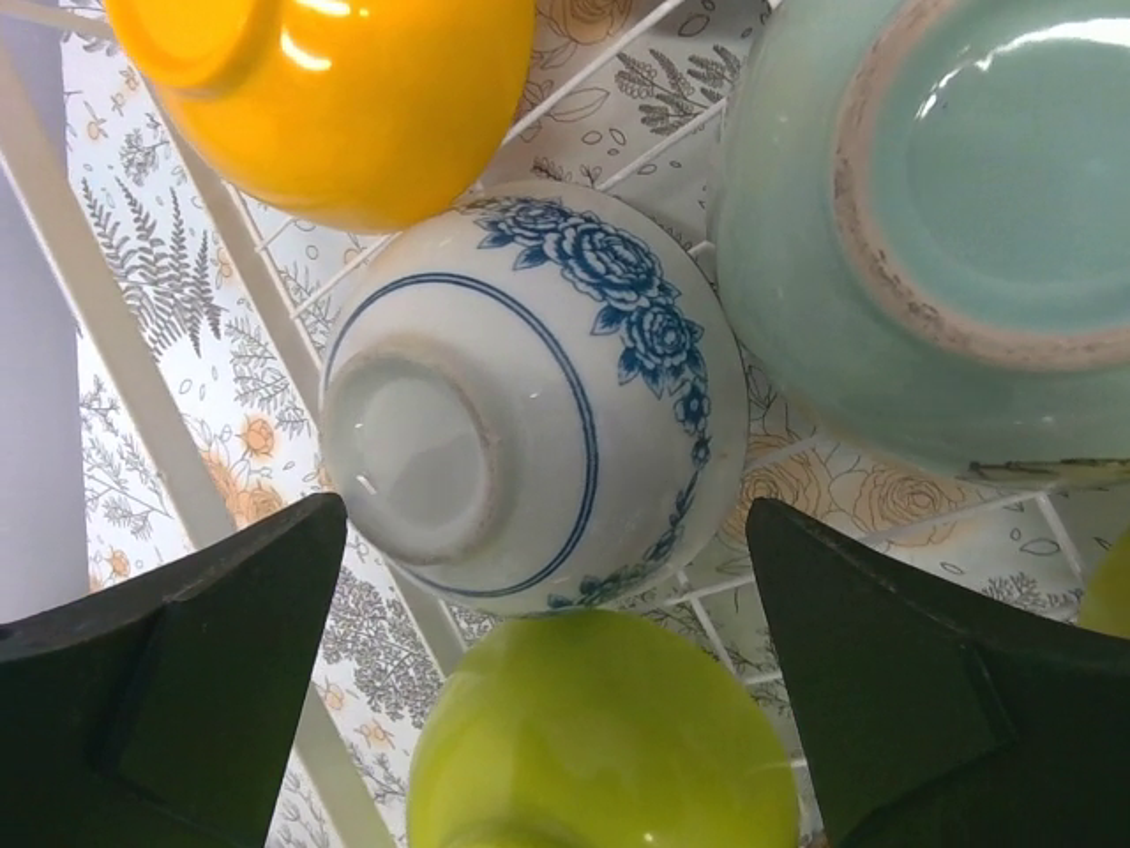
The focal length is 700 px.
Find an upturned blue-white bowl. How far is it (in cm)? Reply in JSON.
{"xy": [530, 398], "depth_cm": 13.7}
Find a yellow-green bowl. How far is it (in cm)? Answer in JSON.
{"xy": [601, 734], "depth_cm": 16.0}
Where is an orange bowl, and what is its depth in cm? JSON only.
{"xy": [336, 89], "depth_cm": 15.1}
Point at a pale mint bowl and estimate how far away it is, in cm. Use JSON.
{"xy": [954, 230], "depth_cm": 8.9}
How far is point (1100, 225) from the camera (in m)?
0.082
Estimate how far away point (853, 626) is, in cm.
10.0
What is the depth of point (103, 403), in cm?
38.6
